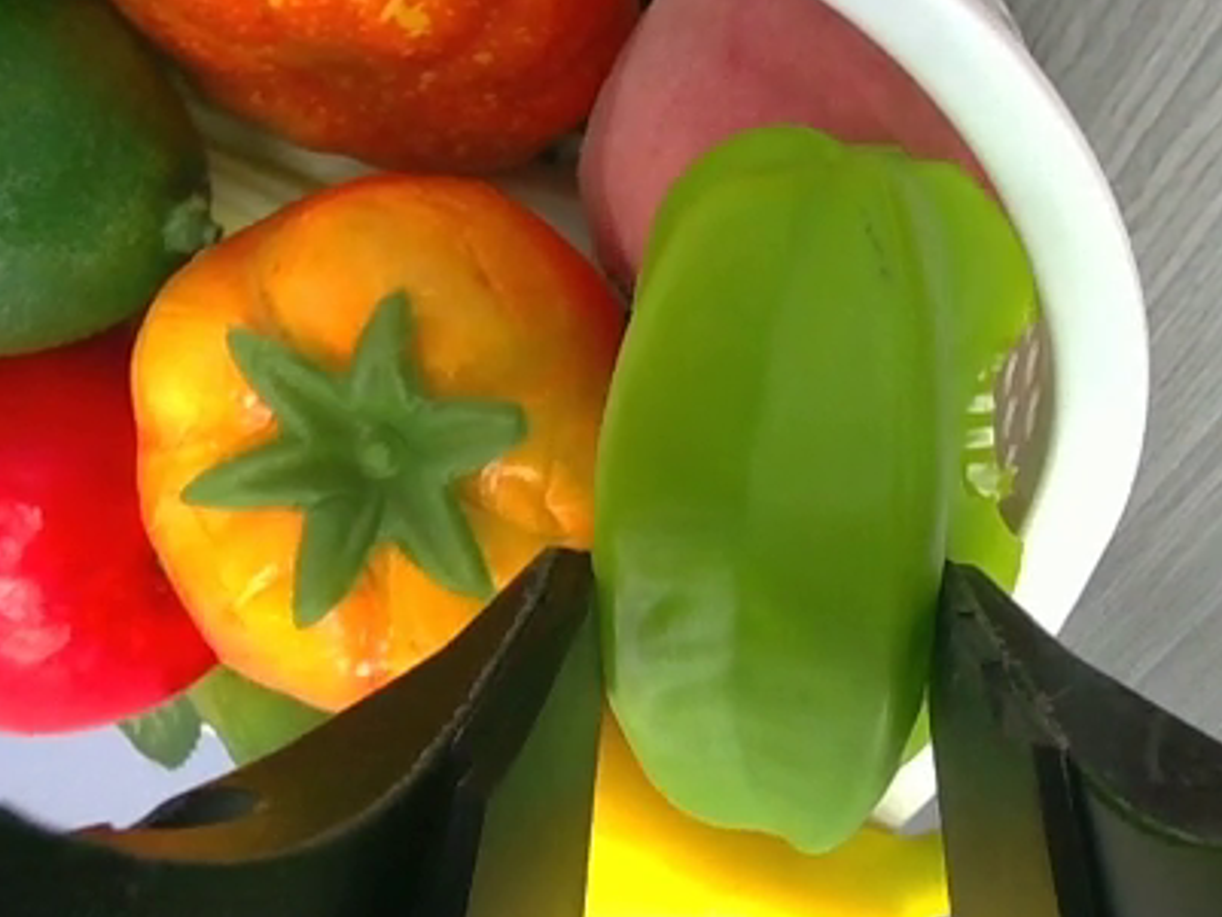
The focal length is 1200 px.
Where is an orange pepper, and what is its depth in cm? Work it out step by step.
Location: (373, 376)
Endpoints: (161, 557), (594, 268)
Size in the image = √((594 - 161)² + (557 - 268)²) = 521 px
Real size ≈ 7.3 cm
Depth = focal length · real size / size in the image = 1200 · 7.3 / 521 = 16.8 cm
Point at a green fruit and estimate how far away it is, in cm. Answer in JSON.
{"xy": [7, 147], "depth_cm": 15.6}
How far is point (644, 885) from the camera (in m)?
0.197
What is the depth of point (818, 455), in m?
0.126
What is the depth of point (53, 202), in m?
0.160
